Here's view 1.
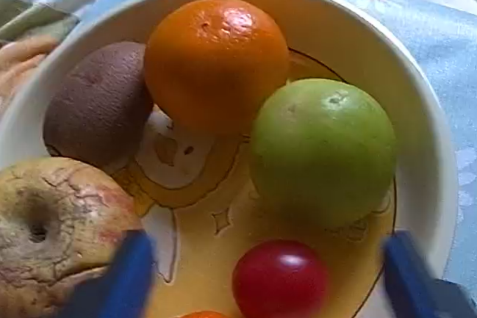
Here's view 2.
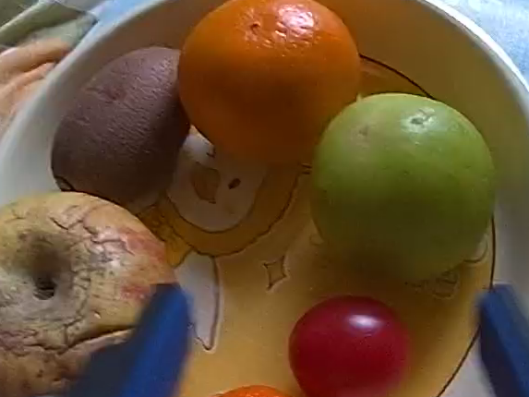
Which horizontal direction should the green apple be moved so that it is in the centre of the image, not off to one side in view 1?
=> left
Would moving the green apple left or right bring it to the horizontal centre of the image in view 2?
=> left
